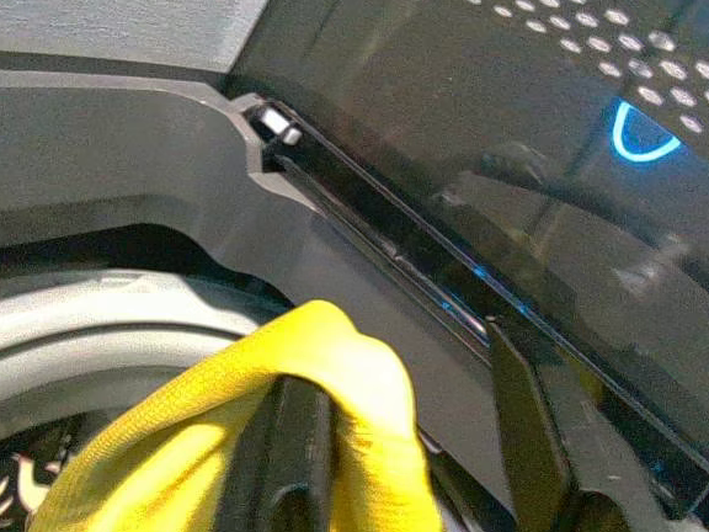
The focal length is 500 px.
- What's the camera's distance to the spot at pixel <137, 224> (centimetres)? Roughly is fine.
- 30 centimeters
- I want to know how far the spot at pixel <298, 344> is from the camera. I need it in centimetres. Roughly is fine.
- 9 centimeters
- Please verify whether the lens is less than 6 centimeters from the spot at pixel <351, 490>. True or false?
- false
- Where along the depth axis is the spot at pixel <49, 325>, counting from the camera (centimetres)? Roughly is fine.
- 28 centimeters
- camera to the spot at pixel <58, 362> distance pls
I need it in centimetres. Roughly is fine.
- 29 centimeters
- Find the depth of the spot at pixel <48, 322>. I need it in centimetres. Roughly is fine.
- 28 centimeters
